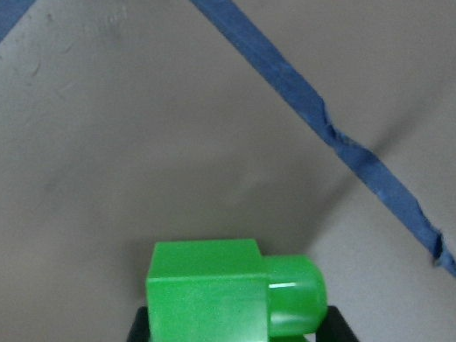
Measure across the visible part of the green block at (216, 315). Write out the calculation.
Real size ≈ 5.7 cm
Opposite edges: (150, 315), (324, 315)
Apparent size = 324 - 150 = 174 px
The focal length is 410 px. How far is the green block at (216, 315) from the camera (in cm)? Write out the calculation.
Distance = focal length · real size / apparent size = 410 · 5.7 / 174 = 13.4 cm
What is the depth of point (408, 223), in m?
0.158
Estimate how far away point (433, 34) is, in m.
0.144
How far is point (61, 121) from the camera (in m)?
0.149
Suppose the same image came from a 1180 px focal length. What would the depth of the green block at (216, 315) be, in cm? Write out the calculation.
Distance = focal length · real size / apparent size = 1180 · 5.7 / 174 = 38.7 cm
